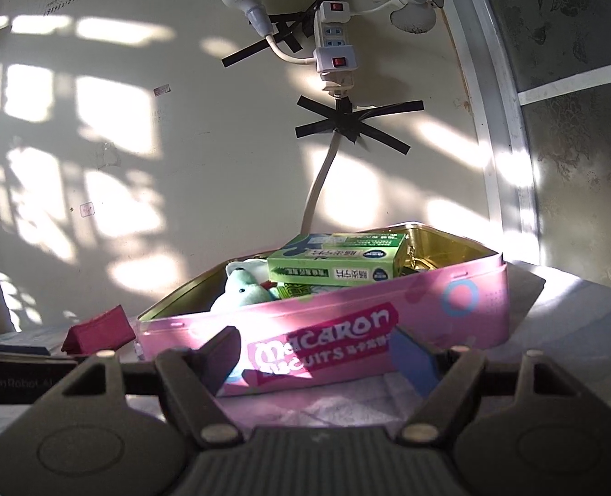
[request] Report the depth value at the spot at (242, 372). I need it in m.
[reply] 0.235
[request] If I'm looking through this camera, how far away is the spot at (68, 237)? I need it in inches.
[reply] 21.6
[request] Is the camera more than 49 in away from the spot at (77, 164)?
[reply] Nope.
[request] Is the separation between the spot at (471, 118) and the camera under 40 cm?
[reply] Nope.
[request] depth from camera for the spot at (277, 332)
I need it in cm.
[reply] 22.7
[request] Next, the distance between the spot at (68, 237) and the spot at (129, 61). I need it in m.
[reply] 0.354
